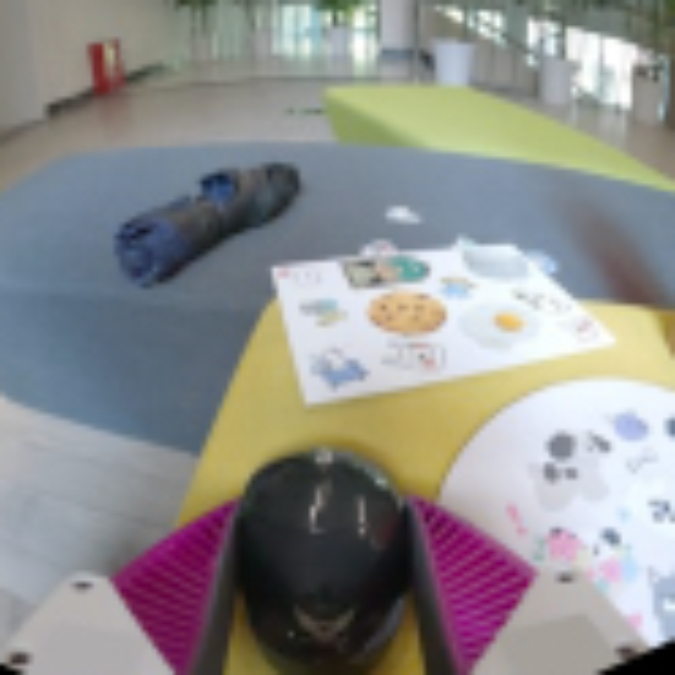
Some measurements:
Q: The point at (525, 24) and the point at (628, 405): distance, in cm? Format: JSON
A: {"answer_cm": 477.5}
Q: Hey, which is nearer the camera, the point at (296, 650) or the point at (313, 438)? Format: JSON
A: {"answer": "point at (296, 650)"}
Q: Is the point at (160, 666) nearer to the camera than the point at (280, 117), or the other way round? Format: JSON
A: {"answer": "point at (160, 666)"}
